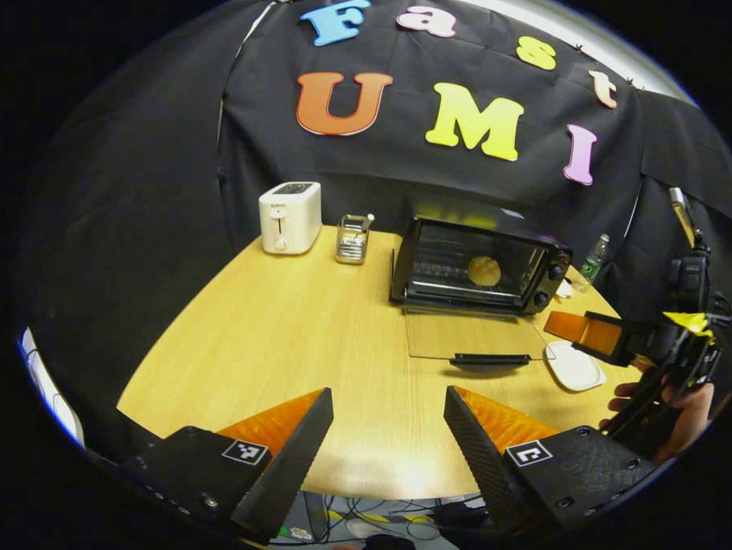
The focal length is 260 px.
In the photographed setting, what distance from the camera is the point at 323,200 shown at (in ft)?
2.51

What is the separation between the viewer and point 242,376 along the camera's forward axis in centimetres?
28.6

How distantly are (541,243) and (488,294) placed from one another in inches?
5.85

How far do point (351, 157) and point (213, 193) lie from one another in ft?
1.53

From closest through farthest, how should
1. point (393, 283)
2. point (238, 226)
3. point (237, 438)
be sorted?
1. point (237, 438)
2. point (393, 283)
3. point (238, 226)

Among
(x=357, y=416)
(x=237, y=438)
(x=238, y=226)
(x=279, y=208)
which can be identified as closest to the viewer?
(x=237, y=438)

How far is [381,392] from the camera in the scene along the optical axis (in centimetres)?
28.9

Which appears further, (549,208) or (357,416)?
(549,208)

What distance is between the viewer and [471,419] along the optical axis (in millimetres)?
93

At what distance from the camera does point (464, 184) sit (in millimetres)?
716

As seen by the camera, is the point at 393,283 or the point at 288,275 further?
the point at 288,275

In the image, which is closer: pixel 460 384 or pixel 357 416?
pixel 357 416

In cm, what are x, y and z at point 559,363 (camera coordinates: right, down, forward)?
(32.4, 16.9, 31.2)

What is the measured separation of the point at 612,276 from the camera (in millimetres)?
715

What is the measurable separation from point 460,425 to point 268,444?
94 millimetres

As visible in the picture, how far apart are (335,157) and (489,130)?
507 millimetres

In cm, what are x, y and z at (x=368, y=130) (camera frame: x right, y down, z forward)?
(-0.7, -50.0, 65.8)

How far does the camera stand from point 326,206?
776 millimetres

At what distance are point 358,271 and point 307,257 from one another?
13.0 centimetres

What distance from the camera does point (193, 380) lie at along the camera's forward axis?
261 millimetres

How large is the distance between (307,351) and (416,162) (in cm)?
66.9

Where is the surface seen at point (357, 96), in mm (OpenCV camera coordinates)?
(-49, -625, 602)

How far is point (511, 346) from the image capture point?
361mm
